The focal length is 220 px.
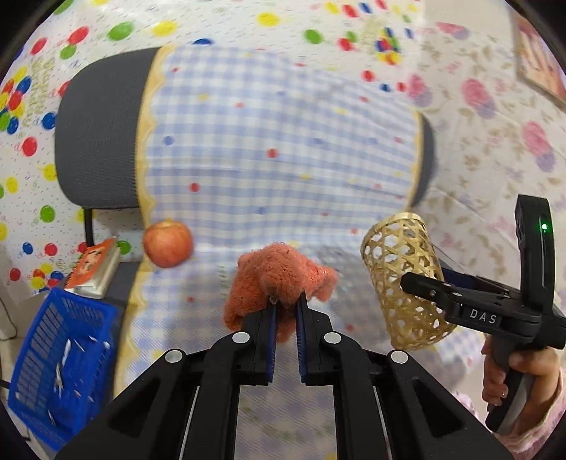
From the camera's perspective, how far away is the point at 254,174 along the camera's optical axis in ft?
1.06

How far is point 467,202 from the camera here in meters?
0.52

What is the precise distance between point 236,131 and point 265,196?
0.381 feet

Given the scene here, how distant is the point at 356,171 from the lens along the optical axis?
0.40 m

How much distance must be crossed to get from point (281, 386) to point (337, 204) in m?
0.33

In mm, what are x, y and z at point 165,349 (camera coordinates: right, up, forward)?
(-134, -121, 196)

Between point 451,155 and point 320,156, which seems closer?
point 320,156

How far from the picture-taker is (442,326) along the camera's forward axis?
145mm

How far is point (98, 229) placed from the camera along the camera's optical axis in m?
0.37

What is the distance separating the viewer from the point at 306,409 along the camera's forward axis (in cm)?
16.3

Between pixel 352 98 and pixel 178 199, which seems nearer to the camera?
pixel 178 199

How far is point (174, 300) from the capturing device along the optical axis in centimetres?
25.7

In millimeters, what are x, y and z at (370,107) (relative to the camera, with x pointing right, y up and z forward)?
(176, 274, 361)

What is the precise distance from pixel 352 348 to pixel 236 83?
34.5 cm

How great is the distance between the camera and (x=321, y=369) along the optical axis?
0.06 meters

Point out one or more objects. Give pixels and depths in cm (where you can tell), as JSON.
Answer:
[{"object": "blue checked cloth", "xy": [283, 142], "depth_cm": 31.6}, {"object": "orange-covered book", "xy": [94, 269]}, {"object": "red apple", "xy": [168, 244], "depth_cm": 28.3}, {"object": "blue plastic crate", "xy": [60, 361]}, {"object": "fuzzy orange knitted cloth", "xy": [276, 272], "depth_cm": 11.1}]

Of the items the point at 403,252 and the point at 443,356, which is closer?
the point at 403,252

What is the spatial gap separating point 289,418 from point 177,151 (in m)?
0.35
